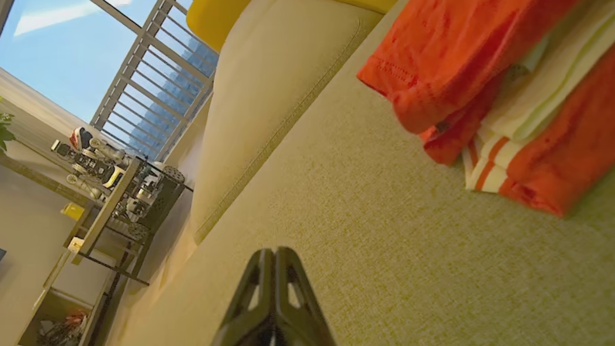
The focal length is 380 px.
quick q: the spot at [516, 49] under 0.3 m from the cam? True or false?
true
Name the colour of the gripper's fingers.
Black.
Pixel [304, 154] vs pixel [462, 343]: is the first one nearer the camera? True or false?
false
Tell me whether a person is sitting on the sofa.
No, nobody is.
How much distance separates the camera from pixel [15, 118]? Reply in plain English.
Its depth is about 3.320 m.
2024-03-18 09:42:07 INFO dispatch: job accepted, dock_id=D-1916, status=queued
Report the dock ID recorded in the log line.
The dock ID is D-1916.
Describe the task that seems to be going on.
The gripper seems to be about to pick up or tidy the cloth items on the sofa.
